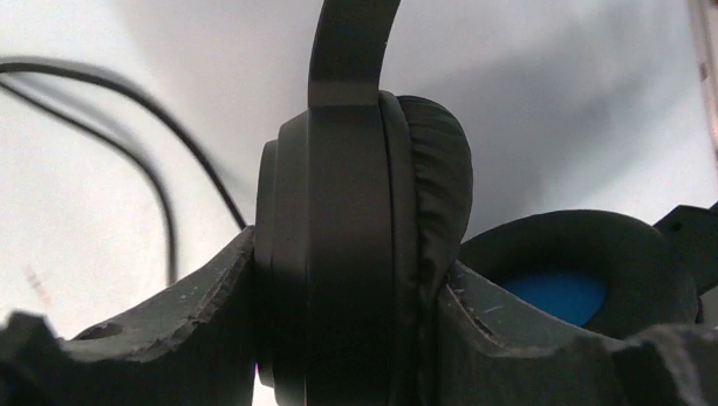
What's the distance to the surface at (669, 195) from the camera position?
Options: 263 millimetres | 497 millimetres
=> 263 millimetres
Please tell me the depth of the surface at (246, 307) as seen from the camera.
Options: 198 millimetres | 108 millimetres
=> 108 millimetres
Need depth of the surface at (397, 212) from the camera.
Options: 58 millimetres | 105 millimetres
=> 105 millimetres
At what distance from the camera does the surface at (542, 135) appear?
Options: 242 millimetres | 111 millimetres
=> 242 millimetres
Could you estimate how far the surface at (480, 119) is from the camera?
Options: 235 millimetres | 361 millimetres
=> 235 millimetres
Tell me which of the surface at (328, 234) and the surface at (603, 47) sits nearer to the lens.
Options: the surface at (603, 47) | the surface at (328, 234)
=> the surface at (328, 234)
